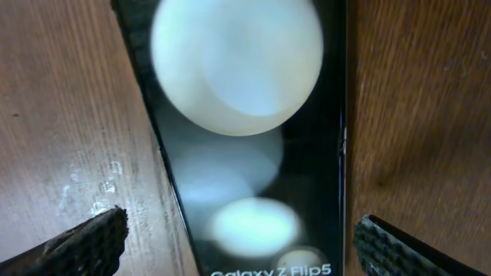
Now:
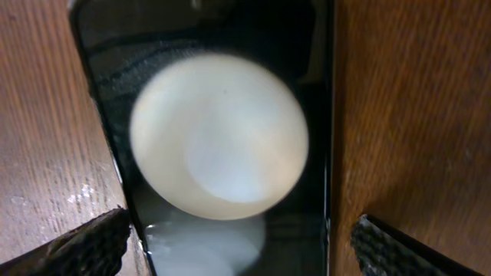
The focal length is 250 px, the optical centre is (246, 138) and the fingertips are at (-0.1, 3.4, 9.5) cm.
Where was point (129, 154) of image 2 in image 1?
[150, 71]
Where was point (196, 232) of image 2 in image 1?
[217, 152]
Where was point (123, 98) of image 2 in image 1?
[142, 9]
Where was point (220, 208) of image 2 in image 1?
[239, 122]
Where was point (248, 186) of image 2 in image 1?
[266, 98]
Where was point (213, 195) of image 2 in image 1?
[231, 109]
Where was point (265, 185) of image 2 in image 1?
[282, 95]
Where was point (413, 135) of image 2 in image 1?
[427, 39]
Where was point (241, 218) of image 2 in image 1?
[259, 133]
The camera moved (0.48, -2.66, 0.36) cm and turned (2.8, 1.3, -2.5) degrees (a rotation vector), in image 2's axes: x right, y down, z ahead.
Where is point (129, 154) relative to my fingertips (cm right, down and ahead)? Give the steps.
Match in image 1: (150, 71)
Lens distortion: small
Without the rotation = (150, 71) rotated by (-2.8, -1.3, 2.5) degrees = (147, 79)
Shift in y = 79 - 154 = -75 px
Pixels from centre = 79 - 138 = -59 px
Depth = (focal length * move down - pixels from centre * move ahead) / shift = (250 * (-2.66) - (-59) * 0.36) / (-75) = (-665 - (-21.24)) / (-75) = -643.76 / (-75) = 8.6 cm
Right of the camera = (x - centre x) * depth / focal length = (129 - 246) * 8.6 / 250 = -4.0 cm
Down from the camera = (y - centre y) * depth / focal length = (154 - 138) * 8.6 / 250 = 0.6 cm
Offset = (right, down, depth) - fingertips = (-4.0, 0.6, 8.6) - (-0.1, 3.4, 9.5) = (-3.9, -2.8, -0.9) cm
Would closing now pinch that exact spot? no
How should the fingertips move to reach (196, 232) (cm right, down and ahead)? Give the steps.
Match in image 1: (217, 152)
Lens distortion: small
Without the rotation = (217, 152) rotated by (-2.8, -1.3, 2.5) degrees = (210, 163)
Shift in y = 163 - 232 = -69 px
Pixels from centre = 163 - 138 = 25 px
Depth = (focal length * move down - pixels from centre * move ahead) / shift = (250 * (-2.66) - 25 * 0.36) / (-69) = (-665 - 9) / (-69) = -674 / (-69) = 9.8 cm
Right of the camera = (x - centre x) * depth / focal length = (196 - 246) * 9.8 / 250 = -2.0 cm
Down from the camera = (y - centre y) * depth / focal length = (232 - 138) * 9.8 / 250 = 3.7 cm
Offset = (right, down, depth) - fingertips = (-2.0, 3.7, 9.8) - (-0.1, 3.4, 9.5) = (-1.9, 0.3, 0.3) cm
Would closing now pinch that exact spot? yes
